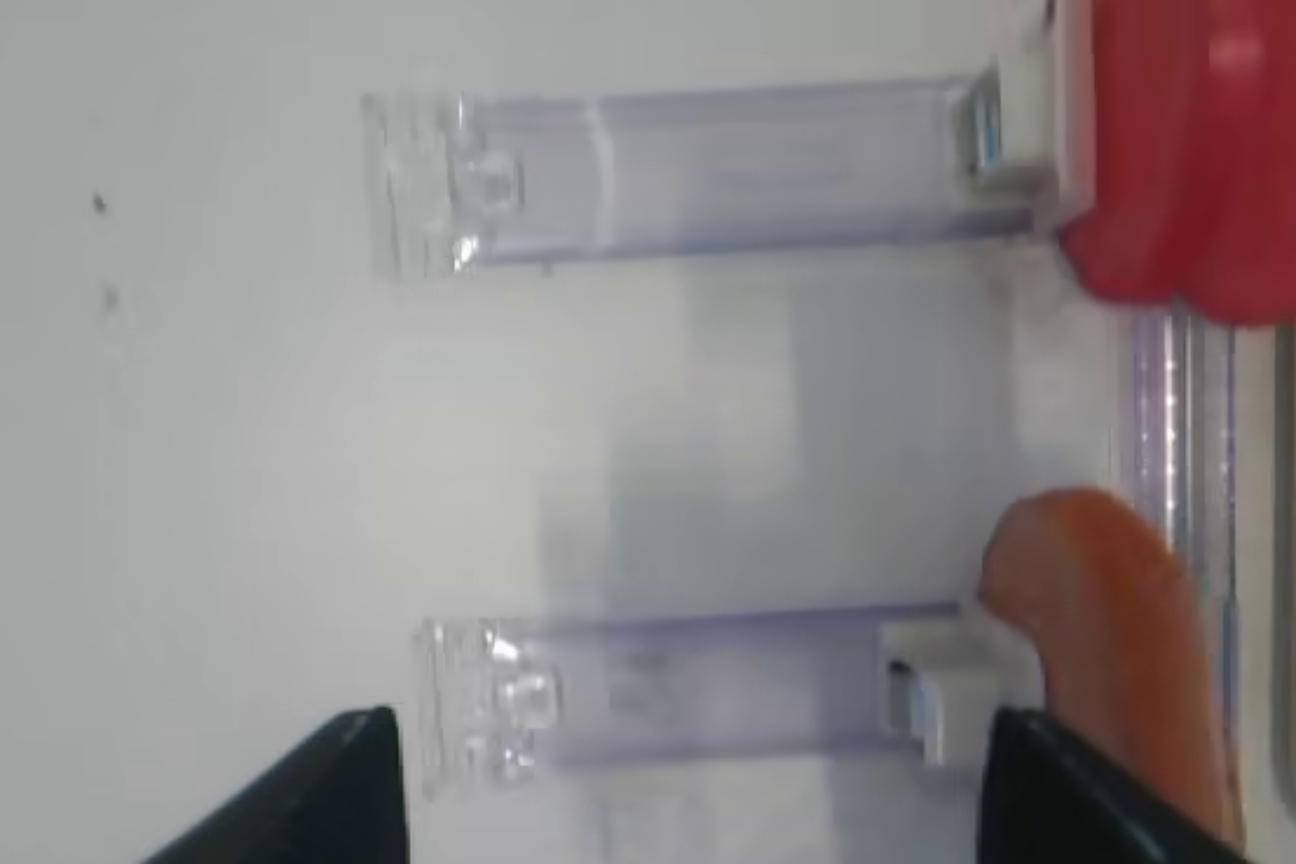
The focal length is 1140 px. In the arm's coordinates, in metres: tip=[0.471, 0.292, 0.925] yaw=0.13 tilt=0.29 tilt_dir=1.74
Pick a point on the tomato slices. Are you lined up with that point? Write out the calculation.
Tomato slices: pixel (1250, 146)
Going straight down, the gripper lands at: (693, 556)
Gap right in the image ~ 0.089 m
Gap up in the image ~ 0.076 m
Image right, in the arm's axes = (cos(yaw), sin(yaw)) = (cos(0.13), sin(0.13)) = (0.992, 0.130)
Image up, in the arm's axes = (-sin(yaw), cos(yaw)) = (-0.130, 0.992)
Move = gap right * image right + gap up * image up = 0.089 * (0.992, 0.130) + 0.076 * (-0.130, 0.992) = (0.078, 0.087) m
Target = tip + move = (0.471, 0.292) + (0.078, 0.087) = (0.549, 0.379) m
Length of the move = sqrt(0.078**2 + 0.087**2) = 0.117 m
Lined up (within 0.02 m)? 0.117 >= 0.02, so no
